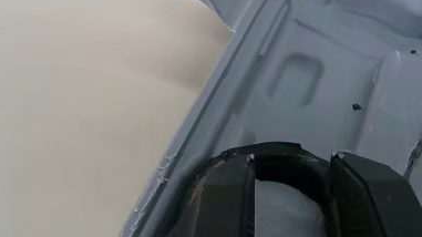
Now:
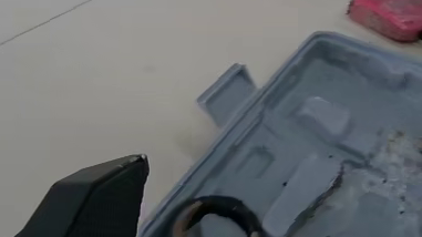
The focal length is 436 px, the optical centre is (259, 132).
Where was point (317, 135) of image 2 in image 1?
[381, 24]
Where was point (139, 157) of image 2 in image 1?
on the gripper
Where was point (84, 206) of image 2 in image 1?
on the gripper
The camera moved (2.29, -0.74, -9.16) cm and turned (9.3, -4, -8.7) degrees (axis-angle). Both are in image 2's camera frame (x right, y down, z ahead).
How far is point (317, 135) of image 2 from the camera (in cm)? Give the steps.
Match in image 1: (381, 24)
Lens distortion: small
Without the rotation = (381, 24) rotated by (-9.3, 4, 8.7) degrees = (421, 117)
Disparity in x = 421 - 317 = 104 px
Pixels from centre = 421 - 259 = 162 px
Depth = (focal length × move right - pixels from centre × move ahead) / disparity = (436 × 2.29 - 162 × (-9.16)) / 104 = (998.44 - (-1483.92)) / 104 = 2482.36 / 104 = 23.9 cm
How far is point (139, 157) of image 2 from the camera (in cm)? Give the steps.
Match in image 1: it moves with the camera, so can't triangulate
Depth by eye ≈ 9.8 cm
